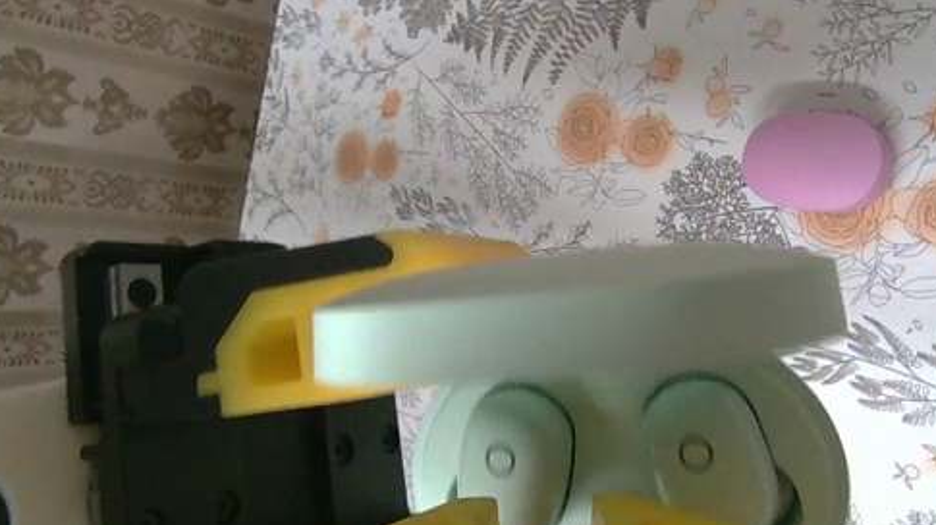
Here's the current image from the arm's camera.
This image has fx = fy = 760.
the pink oval case real-world length (m):
0.059
required jaw opening for the pink oval case (m):
0.041
the pink oval case z distance from camera (m):
0.311
